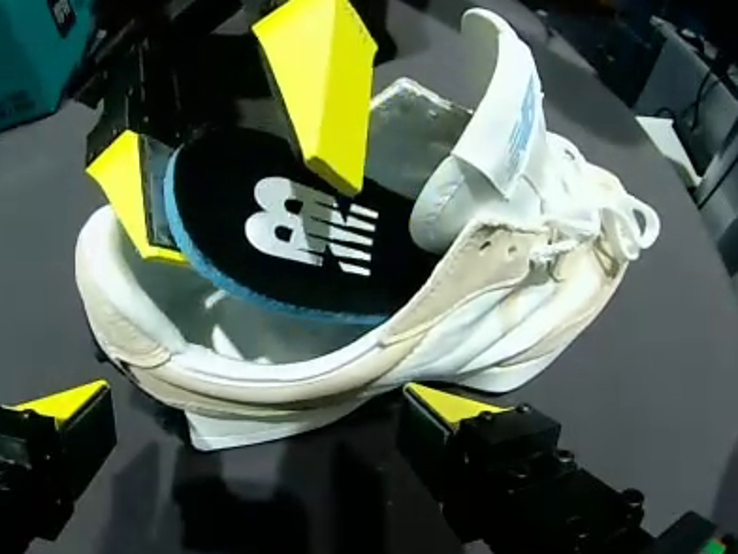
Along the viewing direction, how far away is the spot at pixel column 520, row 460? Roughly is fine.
7 centimeters
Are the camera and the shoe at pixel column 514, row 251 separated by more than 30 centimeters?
no
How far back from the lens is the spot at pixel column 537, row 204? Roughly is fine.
12 centimeters
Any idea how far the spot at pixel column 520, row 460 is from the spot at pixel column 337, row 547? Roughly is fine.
13 centimeters
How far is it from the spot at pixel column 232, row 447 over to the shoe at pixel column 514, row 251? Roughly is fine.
15 centimeters
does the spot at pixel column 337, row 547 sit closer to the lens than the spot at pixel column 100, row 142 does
no
